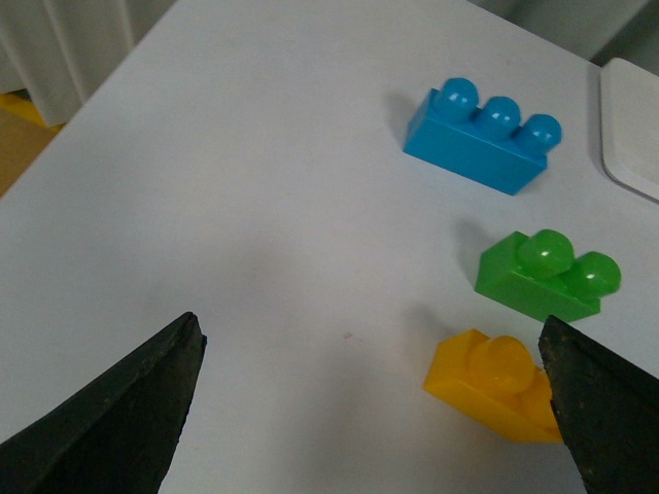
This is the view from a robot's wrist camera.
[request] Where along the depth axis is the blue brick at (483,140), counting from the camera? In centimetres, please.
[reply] The blue brick at (483,140) has a depth from the camera of 27.5 cm.
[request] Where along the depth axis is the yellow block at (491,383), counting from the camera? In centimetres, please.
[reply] The yellow block at (491,383) has a depth from the camera of 18.8 cm.
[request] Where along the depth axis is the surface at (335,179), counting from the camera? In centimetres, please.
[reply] The surface at (335,179) has a depth from the camera of 27.9 cm.
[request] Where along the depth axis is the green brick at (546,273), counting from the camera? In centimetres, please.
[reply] The green brick at (546,273) has a depth from the camera of 23.2 cm.
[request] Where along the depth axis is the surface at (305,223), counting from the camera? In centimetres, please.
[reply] The surface at (305,223) has a depth from the camera of 25.7 cm.
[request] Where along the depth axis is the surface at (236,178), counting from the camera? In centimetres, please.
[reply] The surface at (236,178) has a depth from the camera of 25.9 cm.
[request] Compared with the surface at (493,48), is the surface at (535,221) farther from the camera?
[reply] No.
